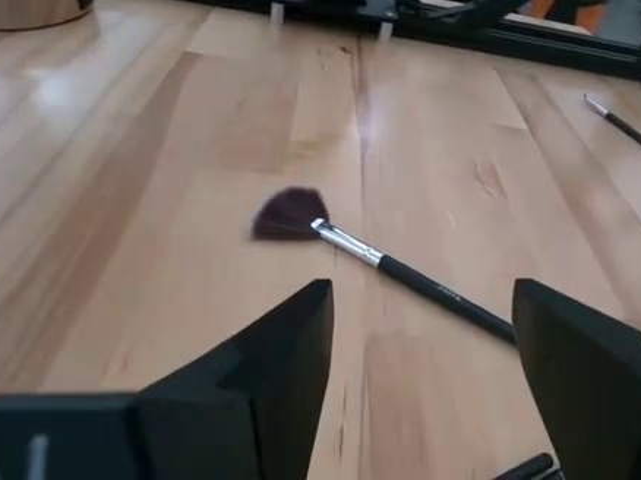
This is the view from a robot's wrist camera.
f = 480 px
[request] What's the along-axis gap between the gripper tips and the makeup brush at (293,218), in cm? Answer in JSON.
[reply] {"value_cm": 13.2}
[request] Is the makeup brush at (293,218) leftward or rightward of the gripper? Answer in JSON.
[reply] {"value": "left"}
